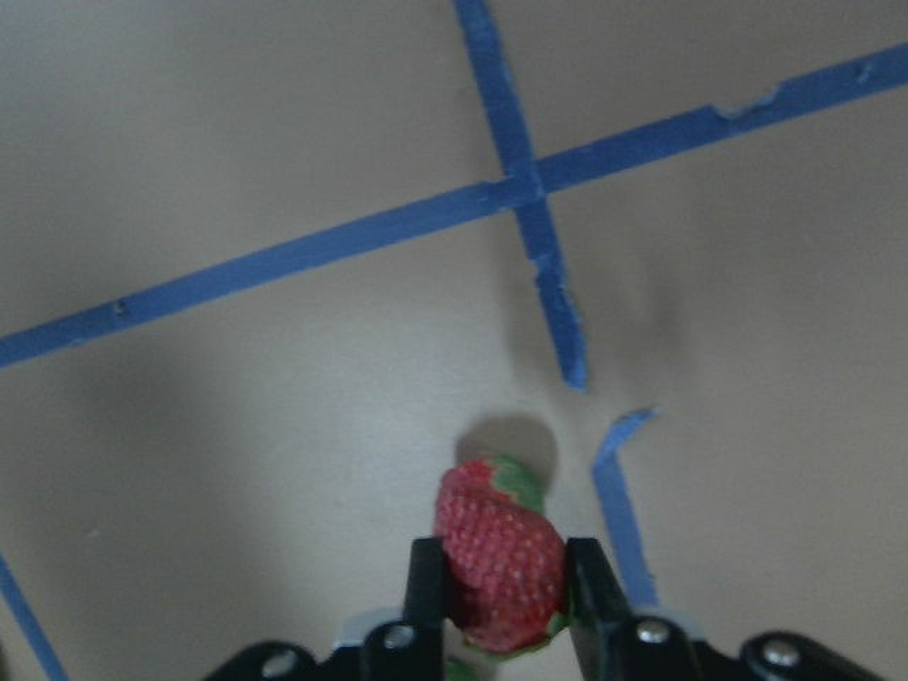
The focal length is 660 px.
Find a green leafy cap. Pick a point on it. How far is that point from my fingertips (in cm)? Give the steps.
Where the fingertips would meet: at (506, 579), depth: about 16.0 cm
Green leafy cap: at (518, 484), depth: about 19.6 cm
Ahead = object depth - fingertip depth = 19.6 - 16.0 = 3.6 cm
Right of the fingertips: about 0.6 cm
Down from the fingertips: about -1.6 cm
Distance = sqrt(ahead^2 + right^2 + down^2) = sqrt(3.6^2 + 0.6^2 + (-1.6)^2) = 4.0 cm
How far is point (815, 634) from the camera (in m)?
0.216
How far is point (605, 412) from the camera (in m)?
0.204
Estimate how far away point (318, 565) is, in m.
0.237
